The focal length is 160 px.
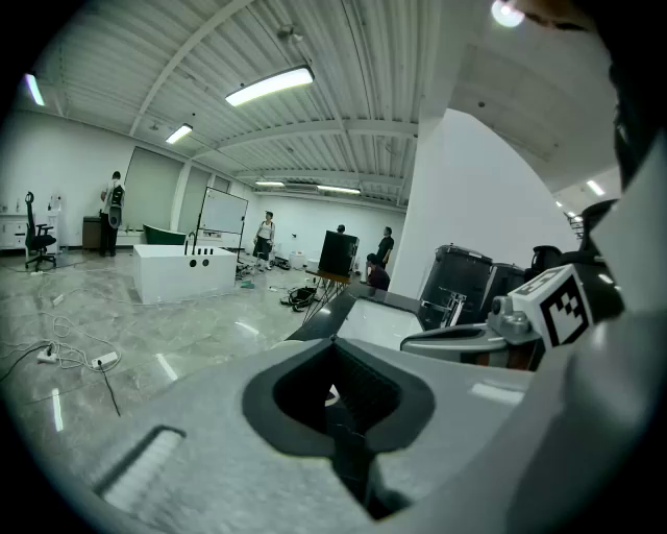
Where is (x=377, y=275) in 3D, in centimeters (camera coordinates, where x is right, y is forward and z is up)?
(75.5, 260.7, -19.0)

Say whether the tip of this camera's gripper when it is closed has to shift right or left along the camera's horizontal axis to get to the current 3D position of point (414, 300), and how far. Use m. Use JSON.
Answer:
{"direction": "right", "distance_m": 0.517}

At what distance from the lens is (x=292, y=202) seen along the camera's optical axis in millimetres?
4652

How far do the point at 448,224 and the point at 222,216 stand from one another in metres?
4.071

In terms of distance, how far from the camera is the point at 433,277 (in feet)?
4.835

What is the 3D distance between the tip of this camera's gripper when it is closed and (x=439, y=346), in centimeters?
8.6

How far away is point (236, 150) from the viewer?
2916 mm

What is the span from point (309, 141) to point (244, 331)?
3.288 meters

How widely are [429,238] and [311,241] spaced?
11.819 feet

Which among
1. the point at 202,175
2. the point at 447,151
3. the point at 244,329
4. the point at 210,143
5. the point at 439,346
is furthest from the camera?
the point at 202,175

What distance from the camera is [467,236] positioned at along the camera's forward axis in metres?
1.259

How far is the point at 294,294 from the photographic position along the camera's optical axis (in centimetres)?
265.3

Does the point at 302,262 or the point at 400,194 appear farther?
the point at 302,262

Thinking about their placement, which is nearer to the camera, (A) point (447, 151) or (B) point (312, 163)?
(A) point (447, 151)

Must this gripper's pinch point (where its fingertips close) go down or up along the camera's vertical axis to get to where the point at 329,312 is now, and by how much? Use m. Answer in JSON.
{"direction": "down", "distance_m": 0.109}

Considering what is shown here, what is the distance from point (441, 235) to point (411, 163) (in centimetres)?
221.8

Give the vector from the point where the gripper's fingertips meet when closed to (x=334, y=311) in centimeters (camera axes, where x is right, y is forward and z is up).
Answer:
(-0.5, 43.2, -11.2)

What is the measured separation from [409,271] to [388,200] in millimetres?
3360

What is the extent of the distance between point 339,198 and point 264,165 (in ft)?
7.625

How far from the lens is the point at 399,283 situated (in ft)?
4.916

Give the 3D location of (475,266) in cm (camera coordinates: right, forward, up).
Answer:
(136.0, 120.2, -1.8)

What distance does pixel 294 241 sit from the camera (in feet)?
15.411

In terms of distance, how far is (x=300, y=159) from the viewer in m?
3.272

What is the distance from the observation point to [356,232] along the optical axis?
4380 mm

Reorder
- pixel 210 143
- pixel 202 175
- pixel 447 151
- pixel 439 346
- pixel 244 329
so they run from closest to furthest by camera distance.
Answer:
pixel 439 346 → pixel 447 151 → pixel 244 329 → pixel 210 143 → pixel 202 175

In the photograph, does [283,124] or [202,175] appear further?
[202,175]

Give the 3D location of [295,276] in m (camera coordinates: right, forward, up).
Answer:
(-1.001, 4.096, -0.325)
